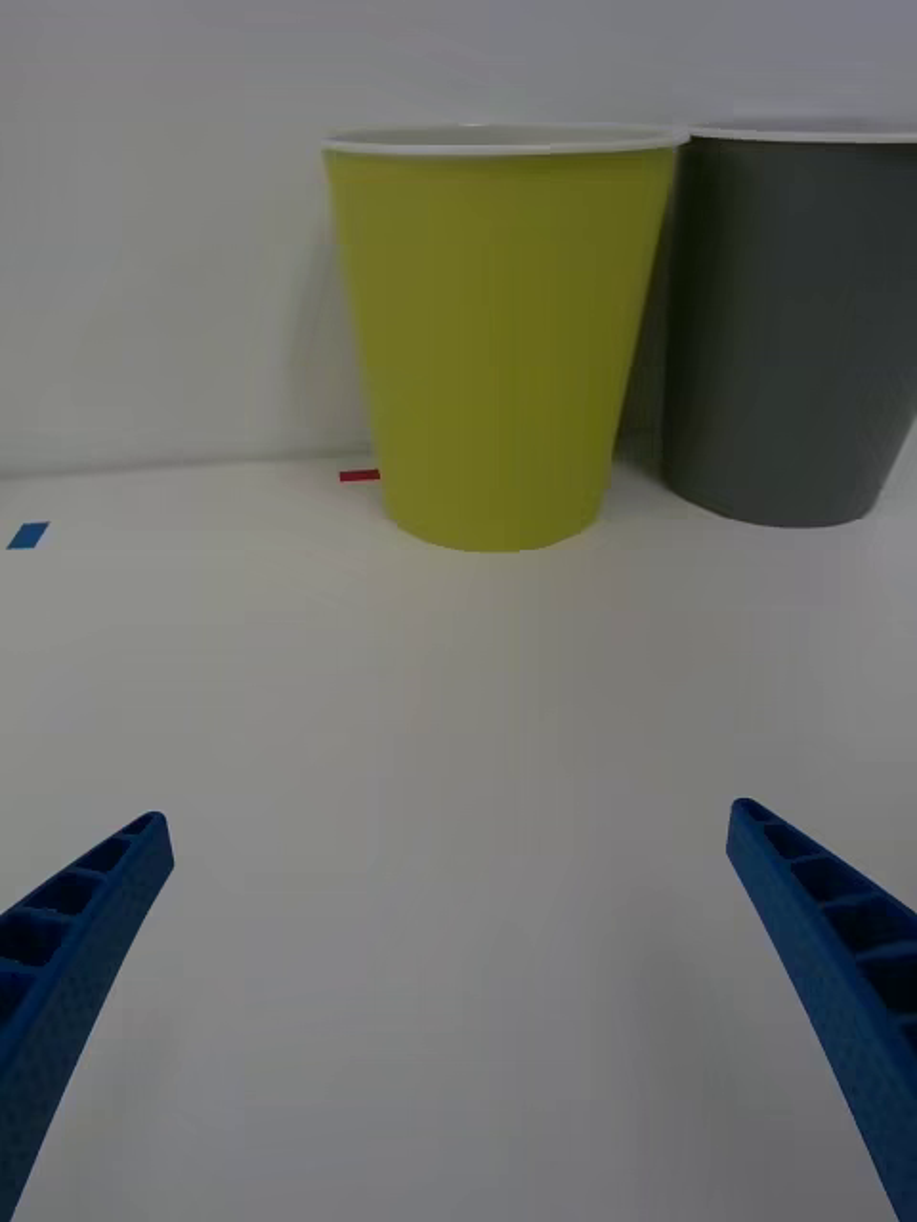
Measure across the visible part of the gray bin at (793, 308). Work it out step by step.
Real size: about 23.5 cm
Edges: (789, 130), (789, 526)
Size in pixels = 526 - 130 = 396 px
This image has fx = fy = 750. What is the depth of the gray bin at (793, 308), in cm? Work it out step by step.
Depth = focal length * real size / size in pixels = 750 * 23.5 / 396 = 44.5 cm
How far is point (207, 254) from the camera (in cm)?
52.2
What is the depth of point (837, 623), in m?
0.423
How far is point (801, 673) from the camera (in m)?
0.388
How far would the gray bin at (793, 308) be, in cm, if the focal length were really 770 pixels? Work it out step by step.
Depth = focal length * real size / size in pixels = 770 * 23.5 / 396 = 45.7 cm
